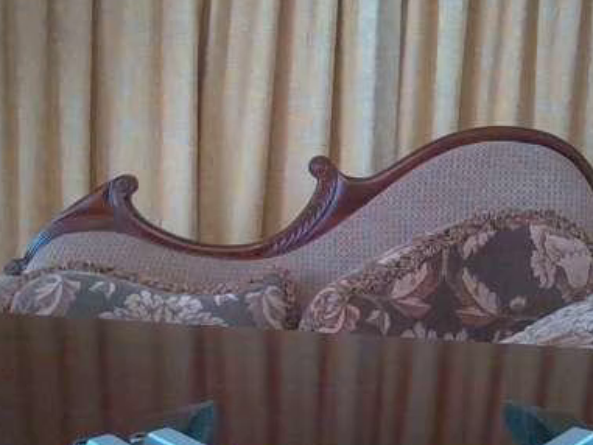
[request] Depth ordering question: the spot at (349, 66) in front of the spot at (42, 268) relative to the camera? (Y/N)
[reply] N.
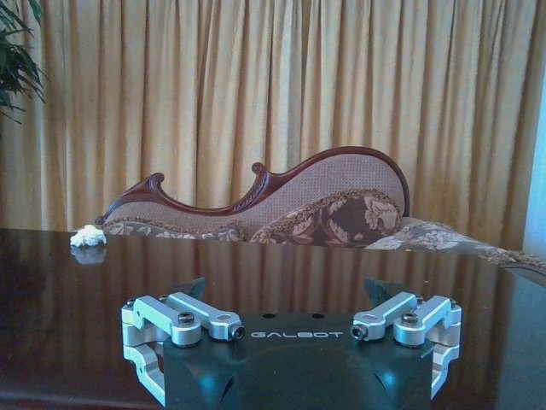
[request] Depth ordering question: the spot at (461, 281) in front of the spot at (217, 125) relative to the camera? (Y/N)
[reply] Y.
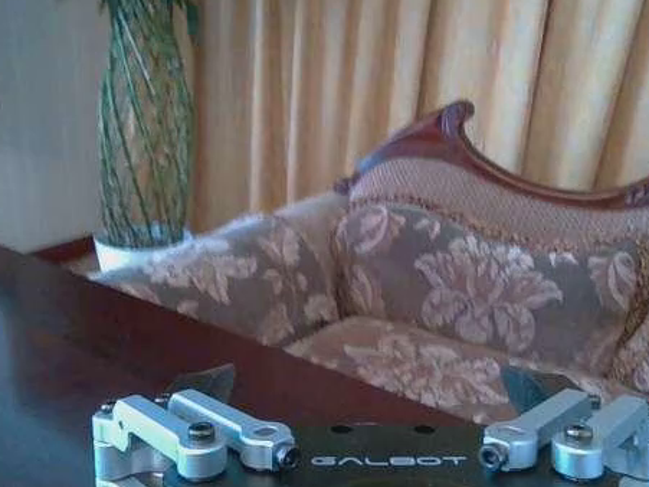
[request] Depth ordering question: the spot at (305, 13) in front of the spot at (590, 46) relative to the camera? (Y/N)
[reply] N.
